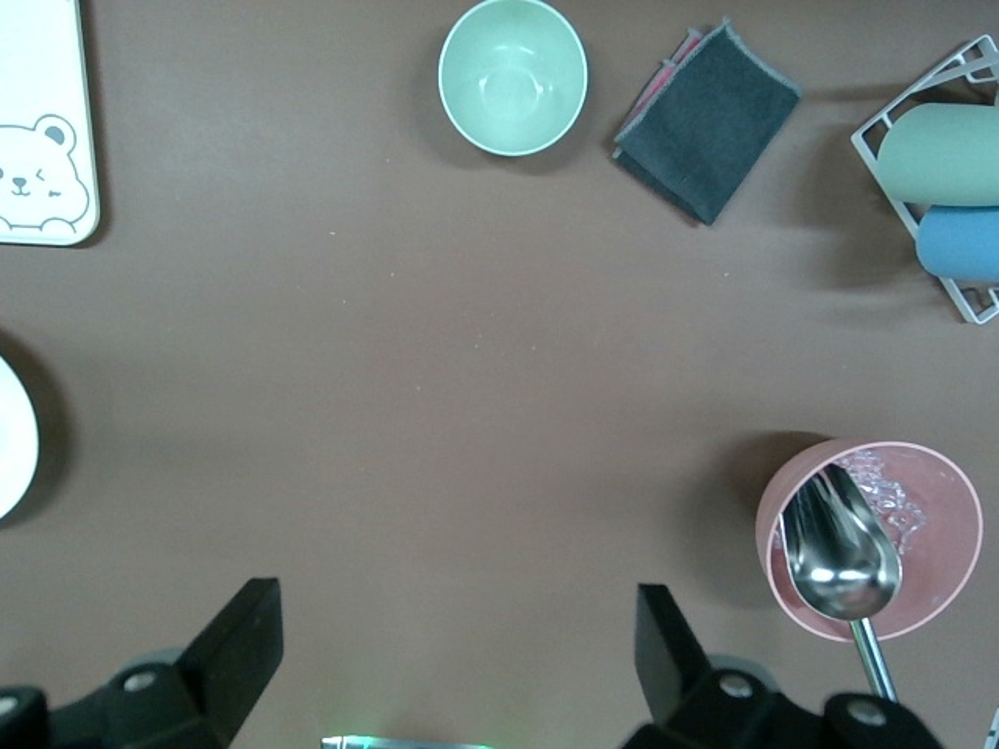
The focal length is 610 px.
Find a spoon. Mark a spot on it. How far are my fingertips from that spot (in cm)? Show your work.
Where the fingertips would meet: at (463, 597), depth ≈ 16.4 cm
Spoon: at (845, 565), depth ≈ 56.3 cm
Ahead = object depth − fingertip depth = 56.3 − 16.4 = 39.9 cm
Right of the fingertips ≈ 33.2 cm
Down from the fingertips ≈ 11.7 cm
Straight-line distance = √(ahead² + right² + down²) = √(39.9² + 33.2² + 11.7²) = 53.2 cm
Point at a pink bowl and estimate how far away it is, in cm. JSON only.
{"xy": [942, 553], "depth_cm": 58.2}
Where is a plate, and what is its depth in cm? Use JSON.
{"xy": [19, 425], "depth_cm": 56.2}
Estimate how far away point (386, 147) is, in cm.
54.3
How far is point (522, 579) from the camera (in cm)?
63.6
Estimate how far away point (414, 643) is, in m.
0.648
